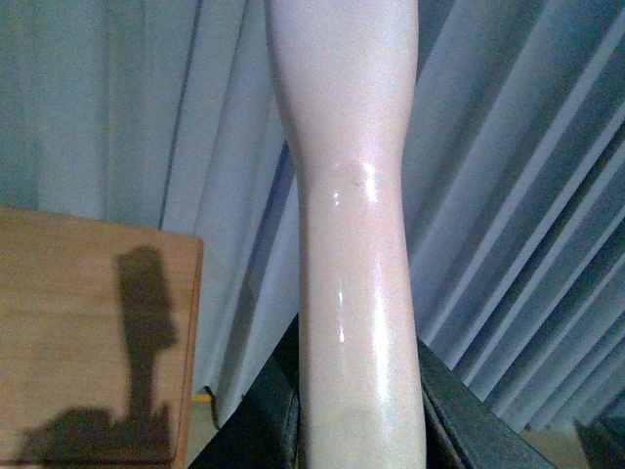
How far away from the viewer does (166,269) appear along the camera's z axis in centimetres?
58.5

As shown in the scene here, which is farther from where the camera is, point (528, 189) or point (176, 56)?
point (528, 189)

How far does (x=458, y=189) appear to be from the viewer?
2.251 ft

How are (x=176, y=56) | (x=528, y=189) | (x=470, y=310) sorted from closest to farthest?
1. (x=176, y=56)
2. (x=528, y=189)
3. (x=470, y=310)

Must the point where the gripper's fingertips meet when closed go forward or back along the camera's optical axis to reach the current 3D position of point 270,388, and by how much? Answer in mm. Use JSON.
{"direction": "back", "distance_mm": 30}

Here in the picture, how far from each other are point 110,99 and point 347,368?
0.647 metres

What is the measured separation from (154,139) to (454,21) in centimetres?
49.2

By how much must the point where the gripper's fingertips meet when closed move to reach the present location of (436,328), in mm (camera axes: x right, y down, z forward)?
(271, 181, 776)

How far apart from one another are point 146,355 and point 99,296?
11.8cm

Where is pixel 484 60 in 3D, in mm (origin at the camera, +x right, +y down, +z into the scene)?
(269, -279, 601)

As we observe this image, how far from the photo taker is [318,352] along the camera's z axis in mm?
72

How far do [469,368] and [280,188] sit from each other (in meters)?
0.664

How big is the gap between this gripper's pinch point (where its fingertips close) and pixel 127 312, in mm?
475

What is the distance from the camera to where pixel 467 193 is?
70.6cm

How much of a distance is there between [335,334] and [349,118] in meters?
0.046

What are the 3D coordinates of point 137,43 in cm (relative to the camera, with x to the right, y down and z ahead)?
(-25.1, -28.0, 55.2)

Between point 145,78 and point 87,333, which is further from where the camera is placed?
point 145,78

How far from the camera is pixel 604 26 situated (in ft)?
1.808

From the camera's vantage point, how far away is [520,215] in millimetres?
736

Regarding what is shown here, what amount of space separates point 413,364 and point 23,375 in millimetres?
462

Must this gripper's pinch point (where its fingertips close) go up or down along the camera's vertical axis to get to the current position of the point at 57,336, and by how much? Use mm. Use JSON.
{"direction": "down", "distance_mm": 90}

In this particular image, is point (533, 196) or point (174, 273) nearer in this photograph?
point (174, 273)

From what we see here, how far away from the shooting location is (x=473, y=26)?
57.4 cm

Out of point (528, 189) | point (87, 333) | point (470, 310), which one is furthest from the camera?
point (470, 310)

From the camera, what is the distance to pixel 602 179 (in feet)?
2.271

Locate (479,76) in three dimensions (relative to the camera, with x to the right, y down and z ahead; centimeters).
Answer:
(26.6, -25.8, 61.3)

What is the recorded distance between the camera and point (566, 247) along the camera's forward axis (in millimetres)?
799
